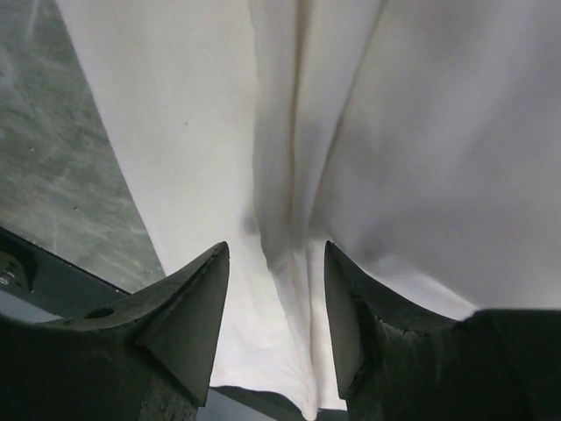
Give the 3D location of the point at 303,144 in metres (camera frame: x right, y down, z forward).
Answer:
(0.006, -0.023, 0.124)

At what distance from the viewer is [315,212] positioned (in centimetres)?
14.6

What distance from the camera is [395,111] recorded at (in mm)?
110

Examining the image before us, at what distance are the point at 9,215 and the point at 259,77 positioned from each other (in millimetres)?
237

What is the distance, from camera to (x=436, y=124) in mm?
107

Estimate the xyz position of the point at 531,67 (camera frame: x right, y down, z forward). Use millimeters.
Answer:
(64, -37, 89)

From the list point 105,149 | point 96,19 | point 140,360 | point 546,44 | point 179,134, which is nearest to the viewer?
point 140,360

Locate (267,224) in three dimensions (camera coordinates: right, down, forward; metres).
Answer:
(-0.009, 0.007, 0.158)

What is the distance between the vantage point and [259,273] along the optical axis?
18.6cm

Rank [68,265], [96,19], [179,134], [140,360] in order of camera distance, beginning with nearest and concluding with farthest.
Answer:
1. [140,360]
2. [96,19]
3. [179,134]
4. [68,265]

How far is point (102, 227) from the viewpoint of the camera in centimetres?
21.8

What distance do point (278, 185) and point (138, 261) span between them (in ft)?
0.472

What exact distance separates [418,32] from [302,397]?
277 mm

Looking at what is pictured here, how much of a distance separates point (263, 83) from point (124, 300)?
79mm

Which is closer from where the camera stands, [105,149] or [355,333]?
[355,333]

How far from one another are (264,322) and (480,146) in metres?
0.165

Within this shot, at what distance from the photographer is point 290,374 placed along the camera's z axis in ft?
0.861

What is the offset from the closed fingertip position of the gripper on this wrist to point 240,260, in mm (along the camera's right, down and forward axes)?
(-20, 10, 37)

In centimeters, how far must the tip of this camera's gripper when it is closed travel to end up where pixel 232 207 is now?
3.0

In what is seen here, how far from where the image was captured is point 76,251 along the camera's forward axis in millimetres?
253

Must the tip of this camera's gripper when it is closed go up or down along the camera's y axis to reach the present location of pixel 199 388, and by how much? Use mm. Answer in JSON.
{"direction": "down", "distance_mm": 35}

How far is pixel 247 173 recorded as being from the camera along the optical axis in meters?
0.144

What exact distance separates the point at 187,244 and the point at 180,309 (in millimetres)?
115

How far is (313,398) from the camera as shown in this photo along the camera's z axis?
26.5 cm

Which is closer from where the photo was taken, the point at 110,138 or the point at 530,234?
the point at 530,234

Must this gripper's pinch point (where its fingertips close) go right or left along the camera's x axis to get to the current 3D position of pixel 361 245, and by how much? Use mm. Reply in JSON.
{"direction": "right", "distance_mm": 37}

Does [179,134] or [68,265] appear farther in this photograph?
[68,265]
